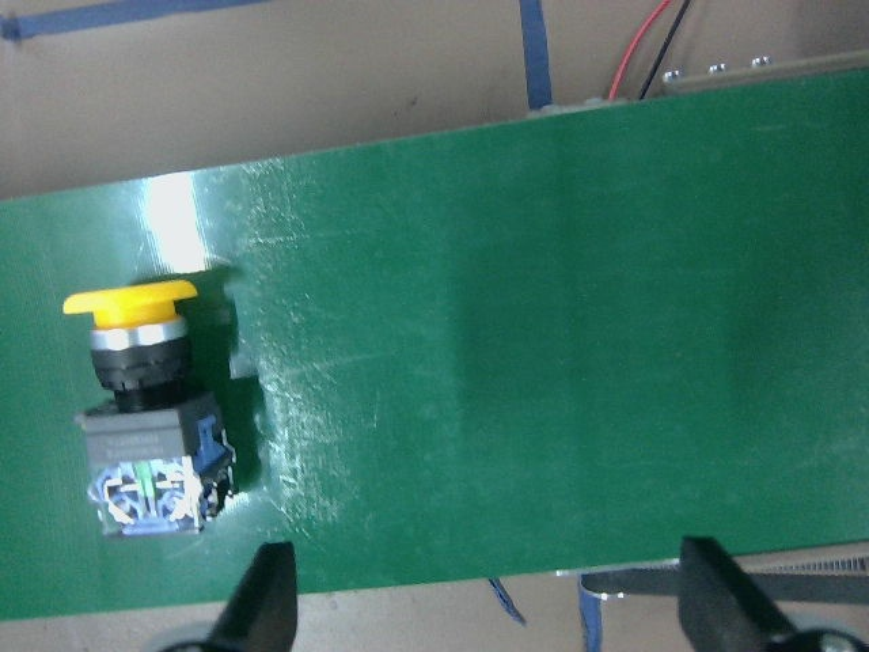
- how far to strafe and how far to raise or lower to aim at the yellow cap
Reply in plain English.
- For the TCP to aim directly at the yellow cap, the required in-plane correction is 4.3 inches left and 2.3 inches up.
- In gripper-forward terms, how far away is the yellow cap from the tips? Reply in plain English.
- The gripper's remaining advance to be level with the yellow cap is 1.9 inches.
